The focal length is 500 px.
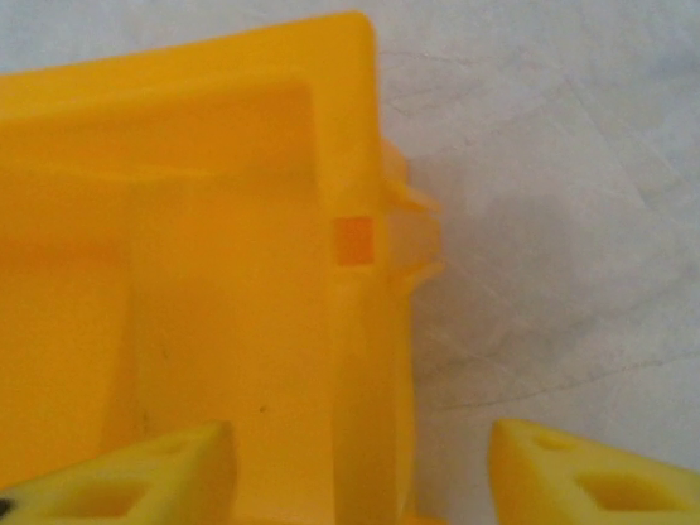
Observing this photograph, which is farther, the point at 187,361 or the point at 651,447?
the point at 187,361

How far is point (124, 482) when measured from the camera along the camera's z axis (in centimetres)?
7.0

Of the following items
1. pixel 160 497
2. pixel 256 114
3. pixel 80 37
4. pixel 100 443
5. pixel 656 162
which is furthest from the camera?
pixel 80 37

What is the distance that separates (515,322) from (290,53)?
10.1cm

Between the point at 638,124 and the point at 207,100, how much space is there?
0.112 meters

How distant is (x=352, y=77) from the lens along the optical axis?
73mm

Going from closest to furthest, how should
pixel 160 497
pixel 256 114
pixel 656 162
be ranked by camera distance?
1. pixel 160 497
2. pixel 256 114
3. pixel 656 162

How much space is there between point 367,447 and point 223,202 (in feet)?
0.361

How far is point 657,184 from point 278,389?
12.6 centimetres

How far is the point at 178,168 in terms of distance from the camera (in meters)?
0.157

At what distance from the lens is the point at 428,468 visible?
0.153 metres

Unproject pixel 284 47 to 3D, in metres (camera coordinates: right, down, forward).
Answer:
(-0.010, -0.033, 0.076)

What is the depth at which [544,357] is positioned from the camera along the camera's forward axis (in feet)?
0.463

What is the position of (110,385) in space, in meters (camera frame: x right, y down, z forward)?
(-0.080, 0.041, 0.166)

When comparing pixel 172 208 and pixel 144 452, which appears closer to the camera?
pixel 144 452

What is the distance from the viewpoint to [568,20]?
134 millimetres

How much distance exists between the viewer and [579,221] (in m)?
0.136

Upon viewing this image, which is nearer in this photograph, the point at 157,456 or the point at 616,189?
the point at 157,456

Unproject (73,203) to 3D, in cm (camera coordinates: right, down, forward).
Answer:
(-8.6, -1.8, 15.3)

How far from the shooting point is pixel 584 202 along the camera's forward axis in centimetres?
13.5

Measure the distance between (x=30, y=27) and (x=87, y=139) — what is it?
0.122 meters

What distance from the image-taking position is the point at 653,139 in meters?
0.129

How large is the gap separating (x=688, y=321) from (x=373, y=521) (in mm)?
103
